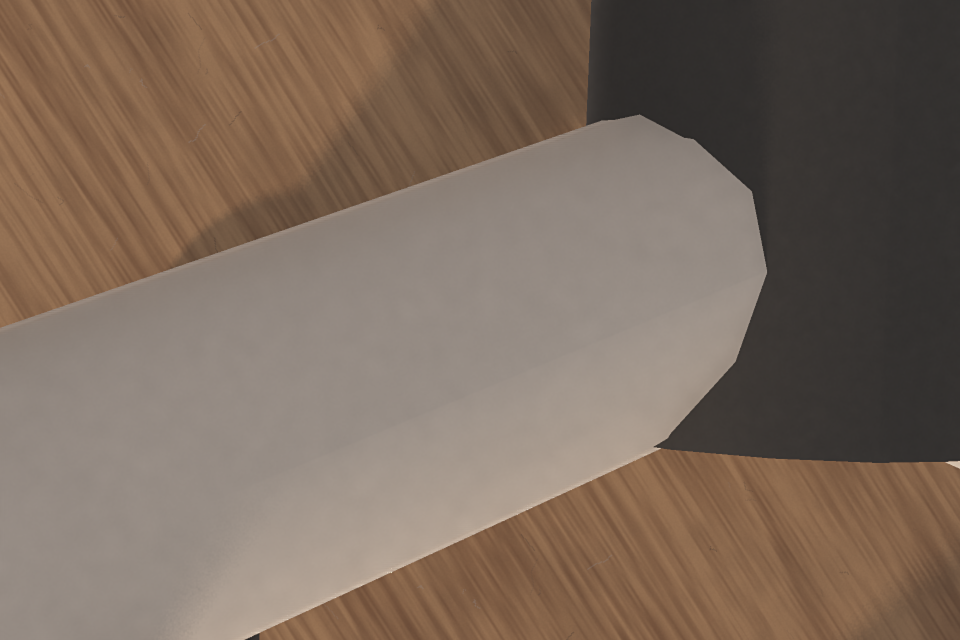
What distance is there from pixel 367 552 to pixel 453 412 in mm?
31

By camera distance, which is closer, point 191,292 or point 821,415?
point 191,292

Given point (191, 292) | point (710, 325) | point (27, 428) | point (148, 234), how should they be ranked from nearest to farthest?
point (27, 428), point (191, 292), point (710, 325), point (148, 234)

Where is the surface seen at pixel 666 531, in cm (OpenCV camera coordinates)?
(8.5, 9.6, 60.1)

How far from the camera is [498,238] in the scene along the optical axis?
0.255 meters

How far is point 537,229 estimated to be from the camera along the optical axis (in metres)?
0.258

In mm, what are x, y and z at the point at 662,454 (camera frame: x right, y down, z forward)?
(83, 61, 601)

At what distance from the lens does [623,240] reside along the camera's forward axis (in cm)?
25.9

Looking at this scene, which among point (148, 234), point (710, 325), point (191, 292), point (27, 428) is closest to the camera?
point (27, 428)

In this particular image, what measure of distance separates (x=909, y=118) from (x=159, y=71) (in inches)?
16.16

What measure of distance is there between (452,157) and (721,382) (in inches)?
13.55

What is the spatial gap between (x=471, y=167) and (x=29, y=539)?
0.121 meters

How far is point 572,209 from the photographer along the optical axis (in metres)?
0.262

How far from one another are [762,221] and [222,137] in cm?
37.9

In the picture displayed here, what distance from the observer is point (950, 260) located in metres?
0.275

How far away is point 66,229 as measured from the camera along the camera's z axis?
1.969 feet

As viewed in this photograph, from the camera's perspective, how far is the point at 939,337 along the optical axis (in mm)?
274

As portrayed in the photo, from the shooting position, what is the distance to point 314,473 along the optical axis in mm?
234

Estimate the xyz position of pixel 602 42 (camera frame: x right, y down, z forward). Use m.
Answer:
(0.028, -0.064, 0.304)

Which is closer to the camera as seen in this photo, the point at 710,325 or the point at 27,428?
the point at 27,428

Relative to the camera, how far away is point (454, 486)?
9.77 inches

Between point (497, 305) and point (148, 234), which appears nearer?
point (497, 305)
